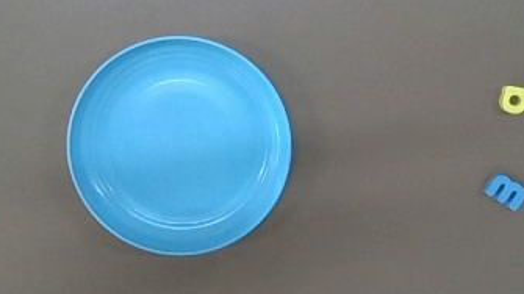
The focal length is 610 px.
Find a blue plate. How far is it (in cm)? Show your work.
Pixel: (182, 146)
Endpoints: (66, 146), (291, 146)
Size in the image = 291 - 66 = 225 px
Real size: about 19.8 cm
Depth = focal length * real size / size in the image = 610 * 19.8 / 225 = 53.7 cm
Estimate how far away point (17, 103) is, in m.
0.551
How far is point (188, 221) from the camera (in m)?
0.559
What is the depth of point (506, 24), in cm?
55.3
